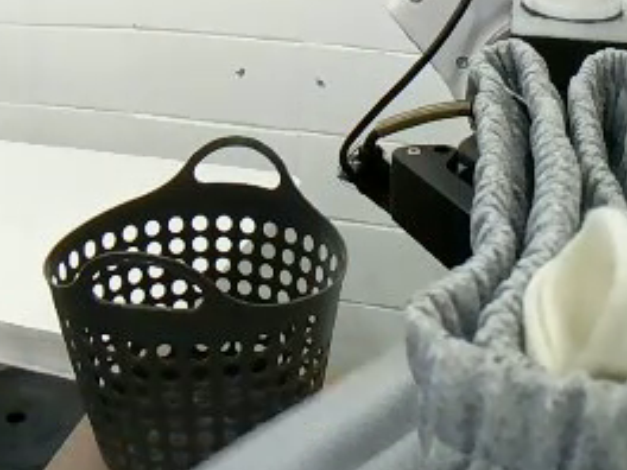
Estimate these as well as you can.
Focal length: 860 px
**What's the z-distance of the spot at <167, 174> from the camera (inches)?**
roughly 54.4 inches

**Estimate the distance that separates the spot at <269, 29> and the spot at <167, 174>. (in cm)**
roughly 47.2 centimeters

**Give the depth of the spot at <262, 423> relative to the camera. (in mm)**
roughly 661 millimeters

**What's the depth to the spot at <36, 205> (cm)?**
roughly 125.1 centimeters

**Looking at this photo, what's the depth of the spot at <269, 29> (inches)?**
roughly 67.0 inches

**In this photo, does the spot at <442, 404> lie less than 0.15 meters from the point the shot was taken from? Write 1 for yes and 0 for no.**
1

